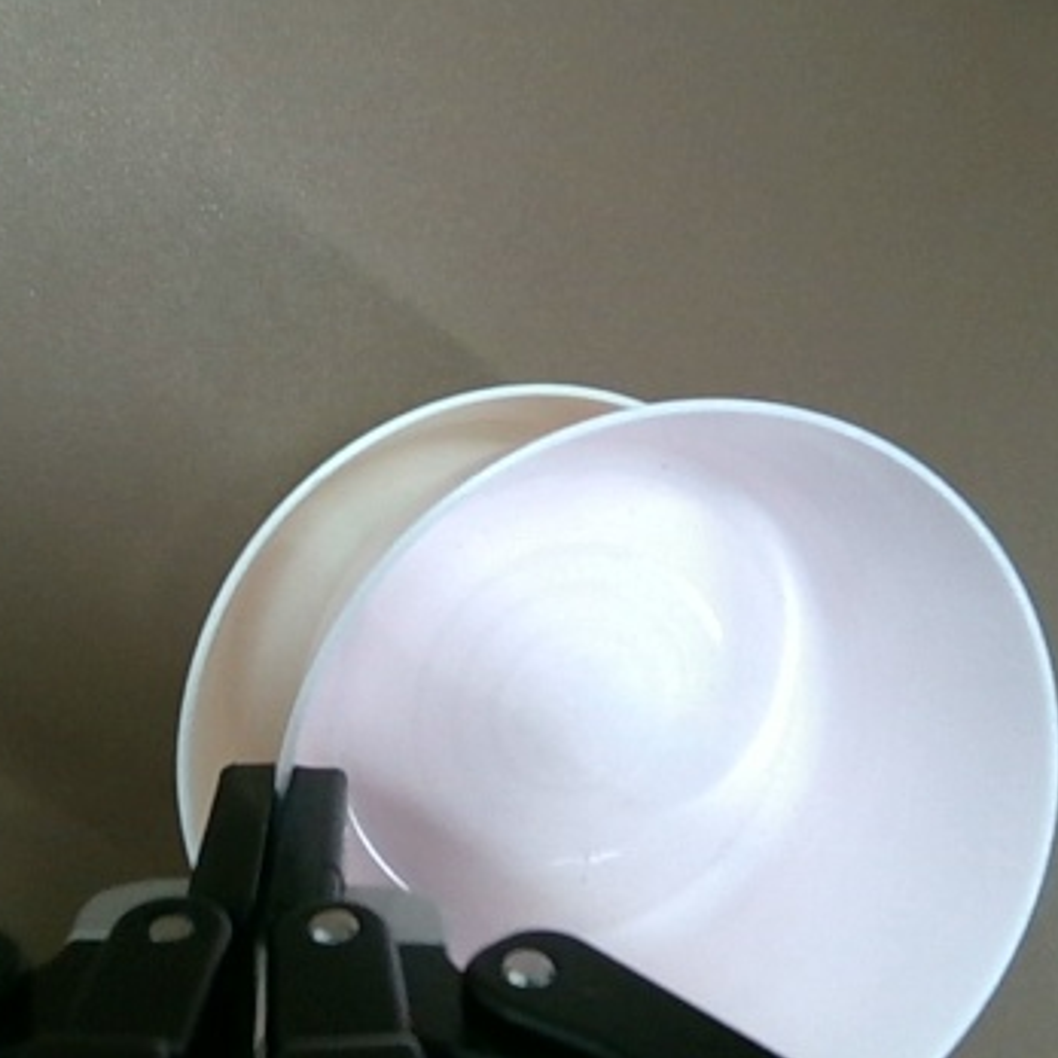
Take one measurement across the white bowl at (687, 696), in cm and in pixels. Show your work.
True size ~ 10.8 cm
Edges: (363, 588), (1050, 832)
Size in pixels = sqrt((1050 - 363)**2 + (832 - 588)**2) = 729 px
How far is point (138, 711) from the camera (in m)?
0.23
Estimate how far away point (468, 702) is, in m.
0.21
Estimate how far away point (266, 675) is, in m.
0.23
